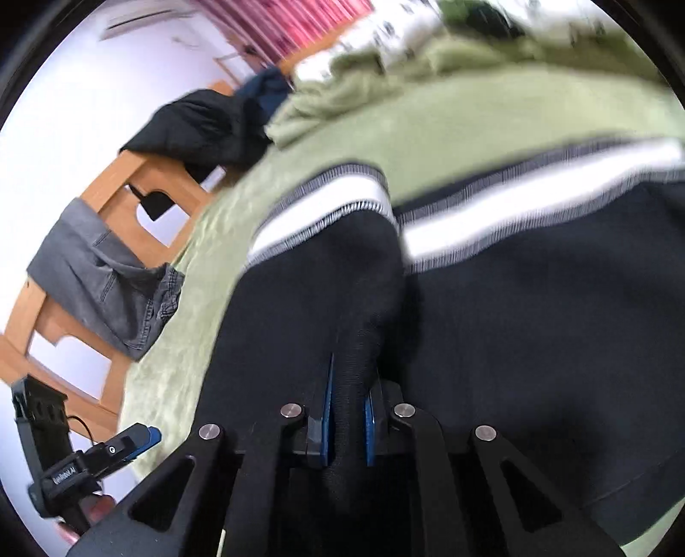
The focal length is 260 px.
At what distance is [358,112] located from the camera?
0.539 m

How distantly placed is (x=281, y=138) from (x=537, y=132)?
0.683m

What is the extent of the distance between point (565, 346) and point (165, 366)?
1.620 feet

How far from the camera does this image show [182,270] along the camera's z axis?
587mm

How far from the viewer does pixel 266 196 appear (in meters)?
0.512

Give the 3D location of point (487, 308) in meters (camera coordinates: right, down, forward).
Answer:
(0.075, 0.009, 0.127)

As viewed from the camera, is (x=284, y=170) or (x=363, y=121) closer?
(x=363, y=121)

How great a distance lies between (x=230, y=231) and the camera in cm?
51.6

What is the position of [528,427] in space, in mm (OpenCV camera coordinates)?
(79, 59, 83)

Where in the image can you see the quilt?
(428, 34)

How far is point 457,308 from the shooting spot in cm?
13.6

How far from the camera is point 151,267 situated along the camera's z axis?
583 mm

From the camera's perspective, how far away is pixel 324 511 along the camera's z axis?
0.073 meters

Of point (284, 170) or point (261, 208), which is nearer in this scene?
point (261, 208)

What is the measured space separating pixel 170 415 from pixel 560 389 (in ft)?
1.297

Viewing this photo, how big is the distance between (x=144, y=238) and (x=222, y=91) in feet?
2.253

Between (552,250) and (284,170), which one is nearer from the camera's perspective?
(552,250)

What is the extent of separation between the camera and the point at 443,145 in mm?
266
